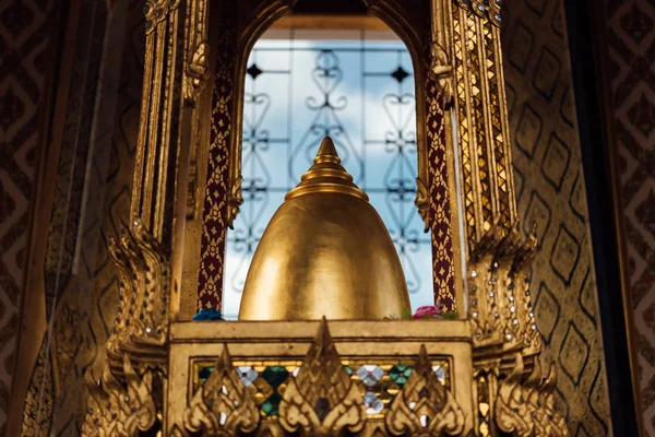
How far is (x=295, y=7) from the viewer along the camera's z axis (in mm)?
3850

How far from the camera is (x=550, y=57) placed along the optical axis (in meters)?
3.90

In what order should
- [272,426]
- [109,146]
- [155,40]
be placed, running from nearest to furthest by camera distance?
1. [272,426]
2. [155,40]
3. [109,146]

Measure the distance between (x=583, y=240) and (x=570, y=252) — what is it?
6 cm

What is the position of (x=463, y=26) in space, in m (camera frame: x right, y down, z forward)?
(0.32, -0.46, 2.57)

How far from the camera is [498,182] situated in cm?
237

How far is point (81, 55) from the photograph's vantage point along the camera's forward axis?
13.1ft

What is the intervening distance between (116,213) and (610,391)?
177 cm

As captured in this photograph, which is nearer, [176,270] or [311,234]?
[176,270]

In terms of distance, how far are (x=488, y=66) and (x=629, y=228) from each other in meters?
1.19

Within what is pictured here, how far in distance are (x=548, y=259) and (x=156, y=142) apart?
168 centimetres

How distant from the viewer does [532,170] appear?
3795mm

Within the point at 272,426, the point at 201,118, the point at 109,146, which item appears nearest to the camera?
the point at 272,426

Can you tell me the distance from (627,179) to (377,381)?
5.63 feet

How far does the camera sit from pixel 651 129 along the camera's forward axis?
3.63 meters

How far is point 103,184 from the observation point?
3861 millimetres

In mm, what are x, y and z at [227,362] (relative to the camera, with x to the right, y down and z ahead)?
(-193, 278, 2098)

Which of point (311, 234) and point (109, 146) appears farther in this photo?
point (109, 146)

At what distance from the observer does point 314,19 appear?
4141 mm

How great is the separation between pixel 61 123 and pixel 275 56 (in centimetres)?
102

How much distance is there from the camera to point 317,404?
6.75ft

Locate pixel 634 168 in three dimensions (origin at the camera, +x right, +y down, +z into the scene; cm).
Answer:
(101, -16, 357)

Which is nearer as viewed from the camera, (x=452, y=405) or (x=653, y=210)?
(x=452, y=405)
